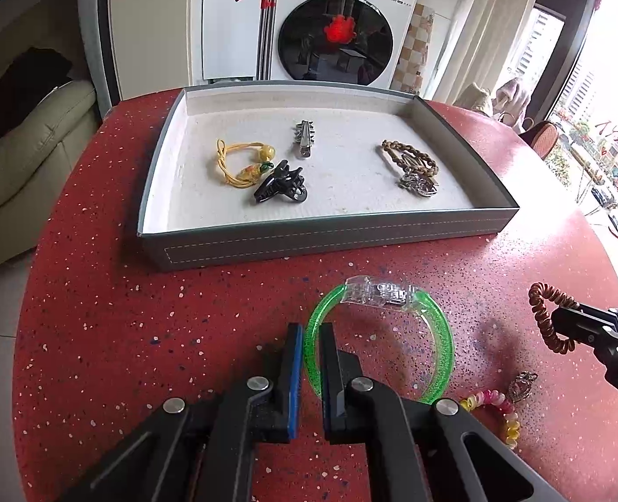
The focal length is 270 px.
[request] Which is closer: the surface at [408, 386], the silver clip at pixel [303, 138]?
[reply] the surface at [408, 386]
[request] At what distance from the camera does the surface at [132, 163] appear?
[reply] approximately 20.8 cm
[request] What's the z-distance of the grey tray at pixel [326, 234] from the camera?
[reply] approximately 15.5 cm
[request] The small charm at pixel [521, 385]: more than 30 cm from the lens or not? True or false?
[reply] false
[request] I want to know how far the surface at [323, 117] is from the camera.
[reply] approximately 27.7 cm
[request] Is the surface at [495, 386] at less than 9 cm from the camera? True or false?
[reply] false
